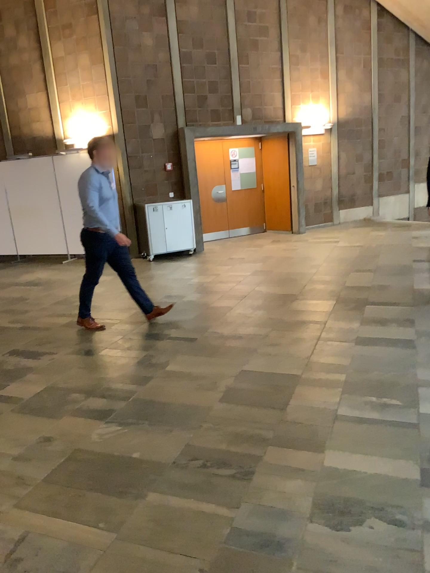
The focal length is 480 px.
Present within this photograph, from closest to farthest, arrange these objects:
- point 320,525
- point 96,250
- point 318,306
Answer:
1. point 320,525
2. point 96,250
3. point 318,306

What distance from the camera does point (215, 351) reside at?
156 inches

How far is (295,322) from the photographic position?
4.48 m

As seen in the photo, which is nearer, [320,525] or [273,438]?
[320,525]

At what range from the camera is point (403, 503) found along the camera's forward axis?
82.3 inches

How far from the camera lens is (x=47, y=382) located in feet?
11.9

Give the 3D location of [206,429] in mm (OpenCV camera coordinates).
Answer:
(-58, 854, 2809)

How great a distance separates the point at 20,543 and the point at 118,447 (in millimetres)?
729

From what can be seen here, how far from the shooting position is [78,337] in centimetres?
456

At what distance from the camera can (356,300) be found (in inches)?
196

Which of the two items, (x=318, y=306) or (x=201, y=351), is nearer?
(x=201, y=351)

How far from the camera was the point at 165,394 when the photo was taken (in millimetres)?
3299

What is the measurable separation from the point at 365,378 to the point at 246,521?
1.56 metres

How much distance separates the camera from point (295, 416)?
113 inches

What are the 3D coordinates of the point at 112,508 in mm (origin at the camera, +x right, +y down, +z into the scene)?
(-481, 1034, 2207)

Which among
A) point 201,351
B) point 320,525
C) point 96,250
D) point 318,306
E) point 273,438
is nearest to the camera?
point 320,525

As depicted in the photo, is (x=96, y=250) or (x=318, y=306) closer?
(x=96, y=250)

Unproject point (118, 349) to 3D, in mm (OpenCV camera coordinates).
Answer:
(-858, 569, 4211)

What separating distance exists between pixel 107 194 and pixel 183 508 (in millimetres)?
3038

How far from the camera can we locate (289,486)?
2254mm

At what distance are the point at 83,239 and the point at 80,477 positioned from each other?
261 cm

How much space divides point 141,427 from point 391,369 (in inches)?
70.5

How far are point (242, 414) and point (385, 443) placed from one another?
2.79 feet
